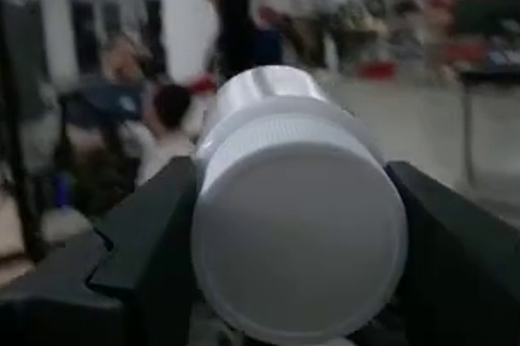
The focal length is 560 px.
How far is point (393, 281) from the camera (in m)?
0.092
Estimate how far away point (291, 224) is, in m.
0.090
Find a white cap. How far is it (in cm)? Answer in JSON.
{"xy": [300, 210], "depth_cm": 9.0}
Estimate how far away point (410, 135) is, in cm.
447.1
